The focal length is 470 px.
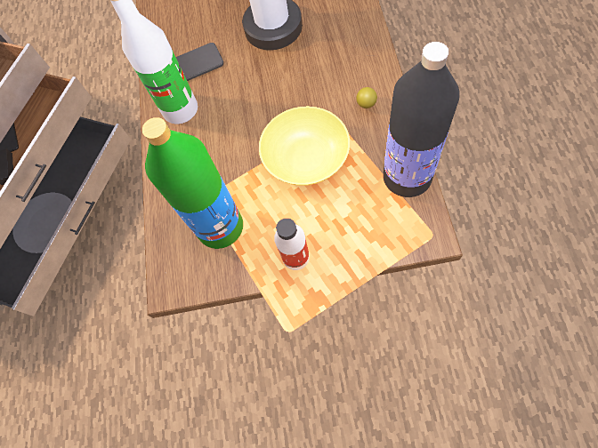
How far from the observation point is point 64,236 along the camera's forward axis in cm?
171.4

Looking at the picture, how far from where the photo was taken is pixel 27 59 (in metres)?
1.508

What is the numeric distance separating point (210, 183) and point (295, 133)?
294 mm

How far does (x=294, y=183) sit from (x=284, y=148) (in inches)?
4.29

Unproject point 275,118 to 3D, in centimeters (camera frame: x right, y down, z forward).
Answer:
(-4.4, -19.7, 88.0)

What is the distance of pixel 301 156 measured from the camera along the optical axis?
2.917ft

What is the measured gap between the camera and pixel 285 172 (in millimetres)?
873

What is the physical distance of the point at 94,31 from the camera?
7.925 feet

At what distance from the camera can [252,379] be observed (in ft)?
5.448

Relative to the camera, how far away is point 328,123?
0.885 metres

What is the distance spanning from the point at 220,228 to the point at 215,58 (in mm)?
434

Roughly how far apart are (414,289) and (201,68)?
1.121 meters

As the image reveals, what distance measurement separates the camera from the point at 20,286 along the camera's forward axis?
1725mm

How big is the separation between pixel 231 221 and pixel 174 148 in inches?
8.51

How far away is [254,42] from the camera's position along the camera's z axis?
0.994m

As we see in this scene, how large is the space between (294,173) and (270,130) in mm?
94

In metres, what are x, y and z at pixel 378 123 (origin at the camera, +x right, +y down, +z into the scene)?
(0.153, -0.194, 0.906)

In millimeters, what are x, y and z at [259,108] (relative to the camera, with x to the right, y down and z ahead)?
(-80, -235, 949)
